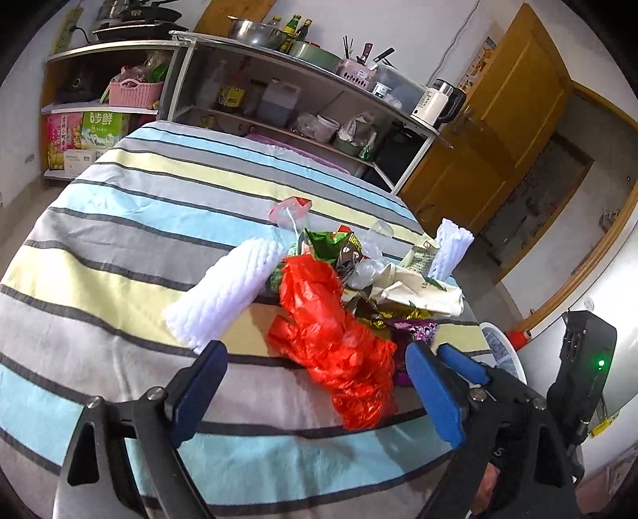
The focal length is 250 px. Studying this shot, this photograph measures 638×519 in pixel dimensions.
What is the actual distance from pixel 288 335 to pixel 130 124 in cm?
109.1

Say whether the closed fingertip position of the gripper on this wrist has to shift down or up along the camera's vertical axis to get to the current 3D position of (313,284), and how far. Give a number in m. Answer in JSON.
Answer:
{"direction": "up", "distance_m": 0.029}

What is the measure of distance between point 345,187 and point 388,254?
6.95 inches

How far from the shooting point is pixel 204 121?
3.071 ft

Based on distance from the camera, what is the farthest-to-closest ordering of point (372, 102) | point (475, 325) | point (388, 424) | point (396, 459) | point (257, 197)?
1. point (372, 102)
2. point (475, 325)
3. point (257, 197)
4. point (388, 424)
5. point (396, 459)

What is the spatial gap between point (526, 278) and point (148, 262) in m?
2.934

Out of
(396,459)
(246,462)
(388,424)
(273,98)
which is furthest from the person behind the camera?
(273,98)

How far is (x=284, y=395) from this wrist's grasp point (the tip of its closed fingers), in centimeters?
5.0

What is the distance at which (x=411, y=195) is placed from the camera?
119.8 centimetres

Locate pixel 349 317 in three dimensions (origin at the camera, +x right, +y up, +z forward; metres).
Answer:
(0.021, -0.026, 0.144)

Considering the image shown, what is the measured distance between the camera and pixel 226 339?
0.153 metres

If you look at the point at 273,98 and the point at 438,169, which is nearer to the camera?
the point at 273,98

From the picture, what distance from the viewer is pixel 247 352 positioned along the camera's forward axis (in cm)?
15.4

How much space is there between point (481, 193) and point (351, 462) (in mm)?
1630

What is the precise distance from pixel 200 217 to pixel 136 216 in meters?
0.065

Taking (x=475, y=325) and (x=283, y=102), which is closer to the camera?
(x=475, y=325)

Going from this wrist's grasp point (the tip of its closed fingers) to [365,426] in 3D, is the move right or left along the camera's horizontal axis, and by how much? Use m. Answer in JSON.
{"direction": "right", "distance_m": 0.032}

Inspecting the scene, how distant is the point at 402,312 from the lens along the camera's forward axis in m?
0.210

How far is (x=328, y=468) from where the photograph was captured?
0.116m

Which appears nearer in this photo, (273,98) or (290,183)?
(290,183)

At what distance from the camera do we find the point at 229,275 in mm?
152

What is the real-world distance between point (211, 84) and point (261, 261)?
107.5 cm

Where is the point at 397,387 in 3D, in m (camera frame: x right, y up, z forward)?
(0.071, -0.098, 0.187)

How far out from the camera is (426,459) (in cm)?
14.3

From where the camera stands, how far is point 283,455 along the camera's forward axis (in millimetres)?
113

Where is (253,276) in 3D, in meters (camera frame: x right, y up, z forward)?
(-0.042, -0.002, 0.163)

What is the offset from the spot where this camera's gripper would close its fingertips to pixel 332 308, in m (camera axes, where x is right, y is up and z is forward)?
(0.010, 0.015, 0.007)
